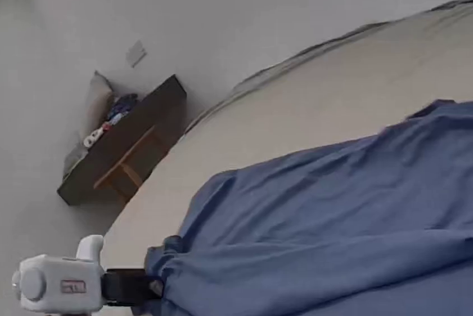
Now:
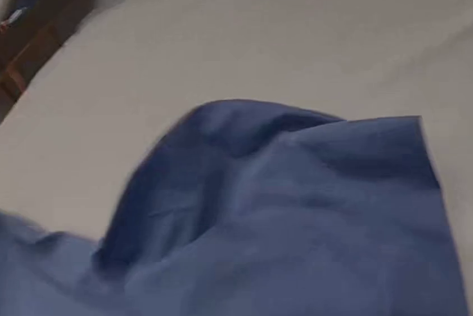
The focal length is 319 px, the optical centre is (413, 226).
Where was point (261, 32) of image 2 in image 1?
[420, 96]
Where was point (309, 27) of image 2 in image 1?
[451, 90]
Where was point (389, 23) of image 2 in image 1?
out of view
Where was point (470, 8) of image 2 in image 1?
out of view
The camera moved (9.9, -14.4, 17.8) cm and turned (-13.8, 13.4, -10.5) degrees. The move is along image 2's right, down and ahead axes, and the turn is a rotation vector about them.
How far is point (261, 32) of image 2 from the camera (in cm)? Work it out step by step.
Match in image 1: (420, 96)
Lens distortion: too large to triangulate
Depth ≈ 25.2 cm
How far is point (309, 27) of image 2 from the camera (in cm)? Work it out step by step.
Match in image 1: (451, 90)
Lens distortion: too large to triangulate
Depth ≈ 24.8 cm
